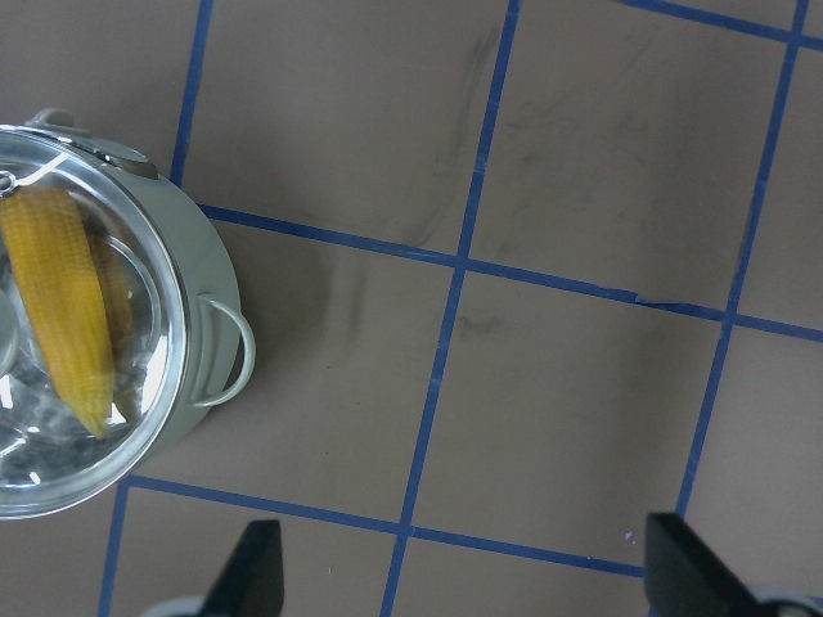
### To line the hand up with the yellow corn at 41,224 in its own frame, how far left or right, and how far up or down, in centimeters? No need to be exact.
26 centimeters left, then 9 centimeters up

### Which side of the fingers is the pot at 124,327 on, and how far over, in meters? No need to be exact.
0.23 meters left

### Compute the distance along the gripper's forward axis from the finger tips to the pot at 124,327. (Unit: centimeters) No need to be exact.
28 centimeters

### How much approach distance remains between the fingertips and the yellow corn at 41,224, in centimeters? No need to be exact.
25 centimeters

